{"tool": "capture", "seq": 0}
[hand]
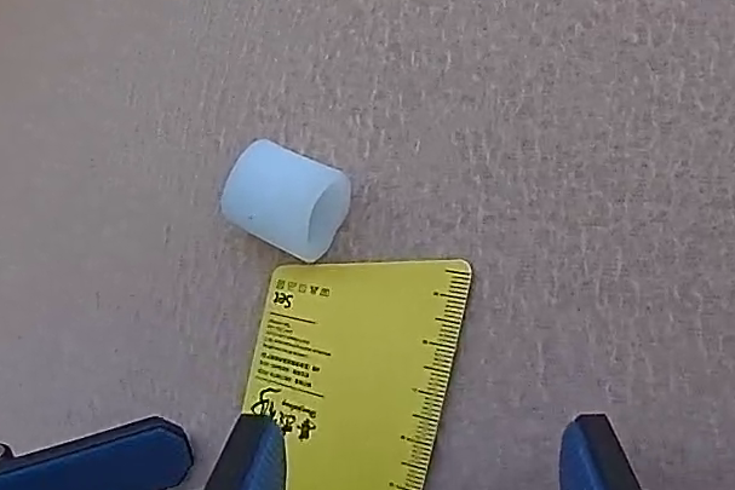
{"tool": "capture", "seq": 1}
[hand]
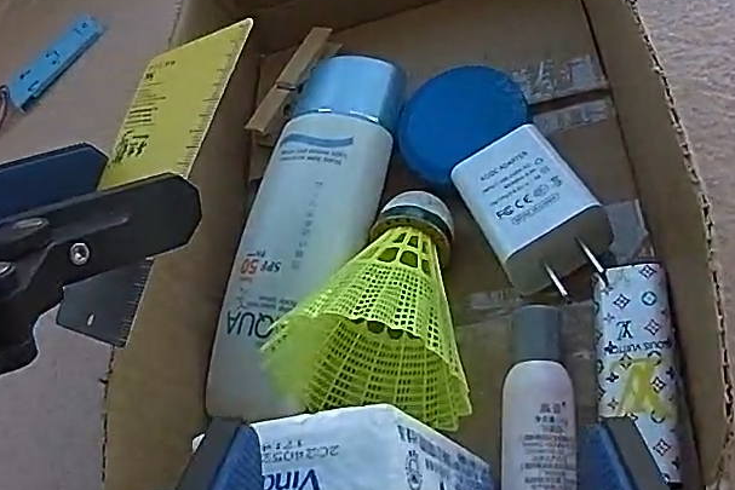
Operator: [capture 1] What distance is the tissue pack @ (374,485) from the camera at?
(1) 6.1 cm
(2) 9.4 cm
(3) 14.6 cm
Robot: 3
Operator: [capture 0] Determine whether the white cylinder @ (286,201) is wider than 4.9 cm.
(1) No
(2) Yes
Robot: 1
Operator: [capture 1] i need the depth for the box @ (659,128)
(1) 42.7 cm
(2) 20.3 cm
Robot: 2
